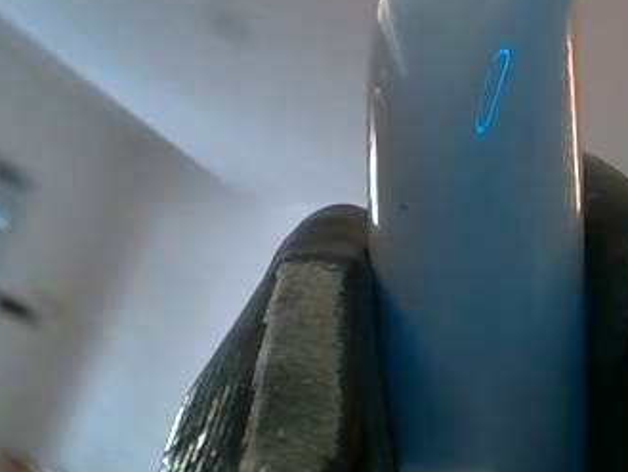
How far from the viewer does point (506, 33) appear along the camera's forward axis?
0.073 meters

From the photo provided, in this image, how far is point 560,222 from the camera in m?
0.071

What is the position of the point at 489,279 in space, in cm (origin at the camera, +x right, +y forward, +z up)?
(1.6, 6.9, -0.4)

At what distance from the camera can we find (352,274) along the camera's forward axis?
2.91 inches

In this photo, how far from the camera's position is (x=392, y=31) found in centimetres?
7.8

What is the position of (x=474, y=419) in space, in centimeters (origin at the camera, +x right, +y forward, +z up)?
(1.4, 6.8, -1.6)

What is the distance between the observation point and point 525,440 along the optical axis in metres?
0.068

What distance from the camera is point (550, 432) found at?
6.8 cm

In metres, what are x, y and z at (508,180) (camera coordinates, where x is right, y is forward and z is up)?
(0.018, 0.071, 0.005)

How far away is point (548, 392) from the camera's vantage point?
6.8cm

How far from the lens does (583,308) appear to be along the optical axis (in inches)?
2.75

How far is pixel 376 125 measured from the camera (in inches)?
3.08
